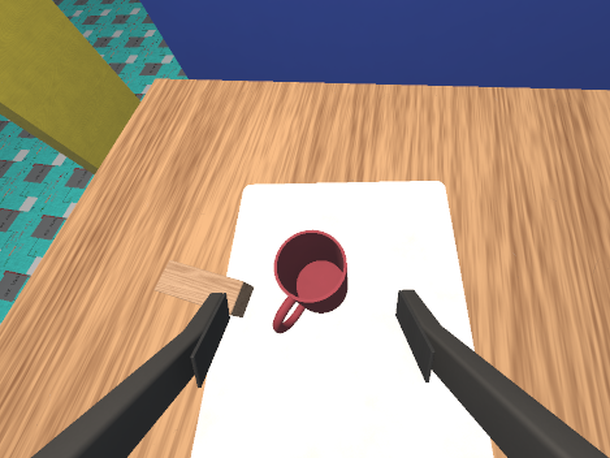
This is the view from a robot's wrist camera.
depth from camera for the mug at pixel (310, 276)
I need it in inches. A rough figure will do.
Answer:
Roughly 14in
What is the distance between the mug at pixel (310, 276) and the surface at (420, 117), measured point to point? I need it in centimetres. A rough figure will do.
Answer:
Roughly 33cm
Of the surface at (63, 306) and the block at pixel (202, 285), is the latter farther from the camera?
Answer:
No
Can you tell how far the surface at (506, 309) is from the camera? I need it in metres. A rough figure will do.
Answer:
Roughly 0.30m
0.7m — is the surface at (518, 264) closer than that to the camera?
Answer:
Yes
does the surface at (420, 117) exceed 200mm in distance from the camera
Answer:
Yes
